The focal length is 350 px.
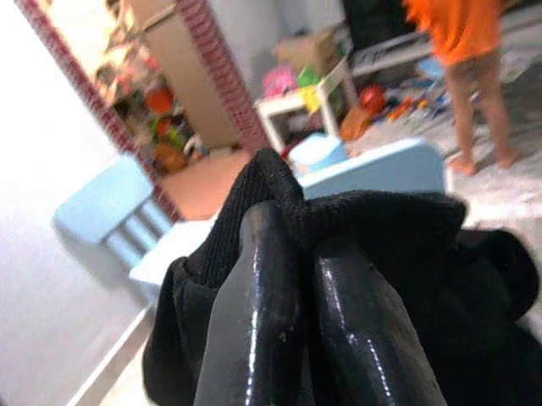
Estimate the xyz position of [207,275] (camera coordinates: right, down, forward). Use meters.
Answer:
(-0.022, 0.025, 0.115)

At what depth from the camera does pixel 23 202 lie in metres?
1.086

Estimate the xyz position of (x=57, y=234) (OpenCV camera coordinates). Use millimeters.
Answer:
(-731, 110, 1149)

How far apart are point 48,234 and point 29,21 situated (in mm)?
703

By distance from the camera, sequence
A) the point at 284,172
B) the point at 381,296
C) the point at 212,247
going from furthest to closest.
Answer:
the point at 212,247
the point at 284,172
the point at 381,296

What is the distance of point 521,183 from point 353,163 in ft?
3.461

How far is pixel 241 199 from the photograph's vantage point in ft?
0.335

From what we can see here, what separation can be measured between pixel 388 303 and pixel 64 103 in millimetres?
1439

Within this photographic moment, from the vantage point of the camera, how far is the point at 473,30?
1.073 m

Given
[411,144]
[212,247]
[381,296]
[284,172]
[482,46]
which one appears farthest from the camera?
[482,46]

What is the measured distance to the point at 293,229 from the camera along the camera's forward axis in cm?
7.4

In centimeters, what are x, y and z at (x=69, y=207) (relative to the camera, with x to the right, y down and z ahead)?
(-69.2, 1.9, 115.5)

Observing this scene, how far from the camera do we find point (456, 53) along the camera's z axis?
113.2 cm

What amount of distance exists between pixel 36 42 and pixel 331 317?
58.27 inches

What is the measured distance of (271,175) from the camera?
3.62 inches

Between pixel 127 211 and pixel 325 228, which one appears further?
pixel 127 211

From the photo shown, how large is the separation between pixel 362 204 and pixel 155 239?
1.381 m

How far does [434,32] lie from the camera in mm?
1138

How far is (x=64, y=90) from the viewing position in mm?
1220

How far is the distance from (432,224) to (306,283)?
5.3 cm

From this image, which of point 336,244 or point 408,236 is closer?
point 336,244

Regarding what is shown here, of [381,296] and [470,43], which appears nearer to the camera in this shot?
[381,296]

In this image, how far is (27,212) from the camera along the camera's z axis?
1090mm
